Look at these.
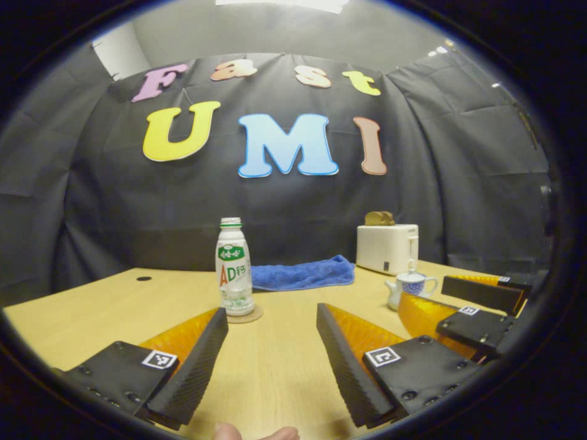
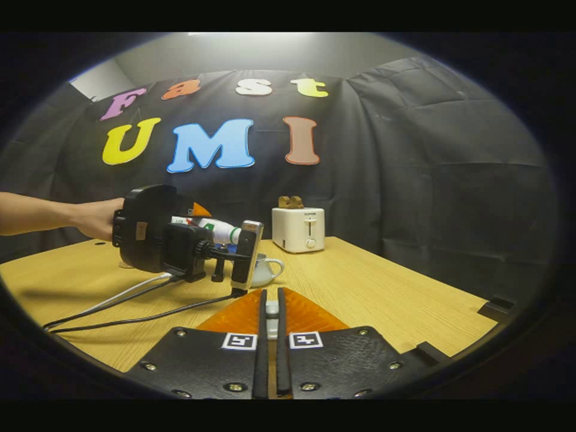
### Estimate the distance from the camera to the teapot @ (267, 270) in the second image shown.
About 13.1 in

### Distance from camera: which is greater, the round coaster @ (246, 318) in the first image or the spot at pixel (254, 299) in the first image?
The spot at pixel (254, 299) in the first image

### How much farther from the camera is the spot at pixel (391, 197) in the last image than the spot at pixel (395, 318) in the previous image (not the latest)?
15.8 in

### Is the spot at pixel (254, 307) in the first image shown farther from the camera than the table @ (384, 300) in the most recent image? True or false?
True

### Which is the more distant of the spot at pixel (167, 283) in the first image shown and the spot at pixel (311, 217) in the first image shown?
The spot at pixel (311, 217) in the first image shown

